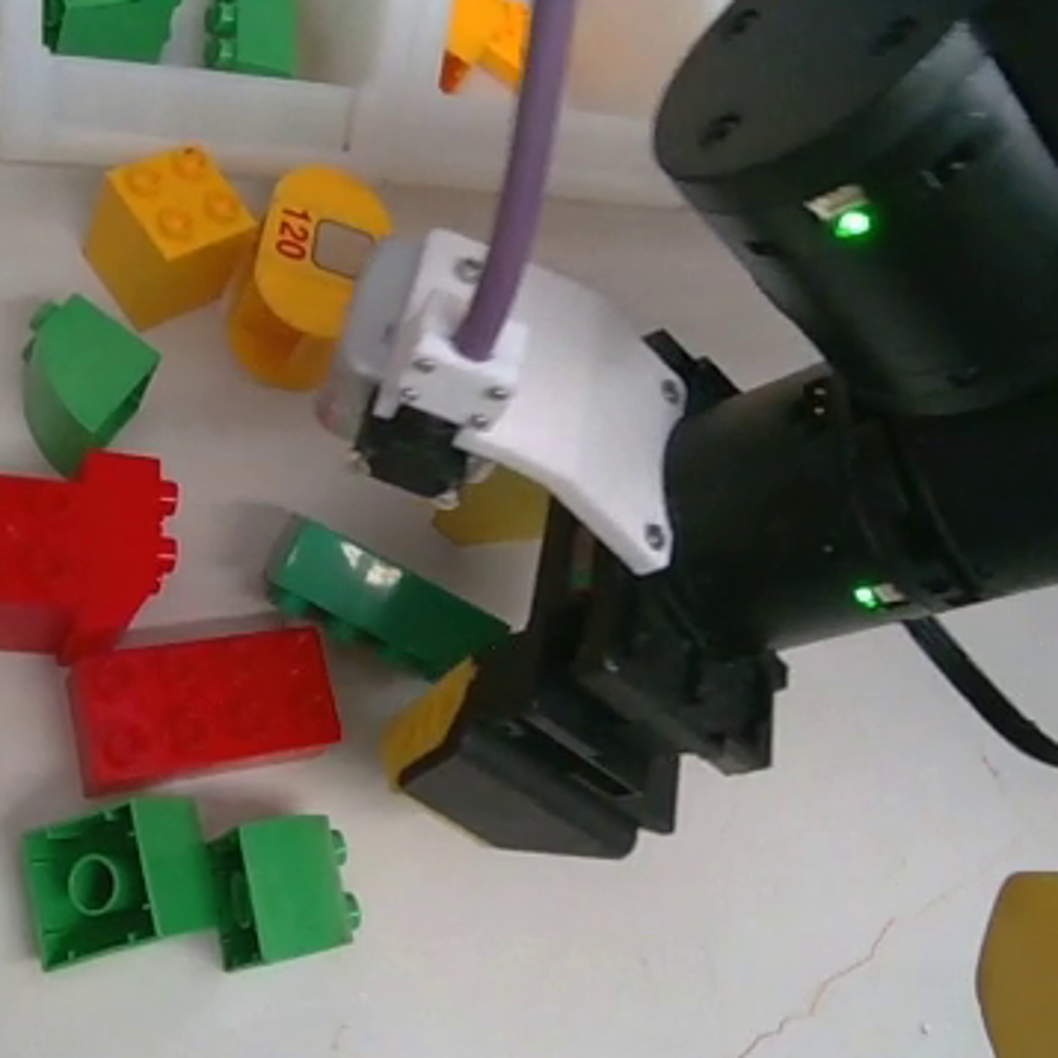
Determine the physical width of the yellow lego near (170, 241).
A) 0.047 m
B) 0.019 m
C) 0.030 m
A) 0.047 m
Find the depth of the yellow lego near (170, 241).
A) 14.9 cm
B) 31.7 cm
B) 31.7 cm
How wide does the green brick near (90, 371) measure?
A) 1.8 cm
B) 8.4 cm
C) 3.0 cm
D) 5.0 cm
C) 3.0 cm
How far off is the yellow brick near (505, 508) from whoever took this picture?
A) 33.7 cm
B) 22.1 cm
A) 33.7 cm
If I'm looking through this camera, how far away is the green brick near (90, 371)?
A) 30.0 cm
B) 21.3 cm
A) 30.0 cm
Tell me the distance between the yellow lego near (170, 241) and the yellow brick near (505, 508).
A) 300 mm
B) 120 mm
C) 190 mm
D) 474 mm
B) 120 mm
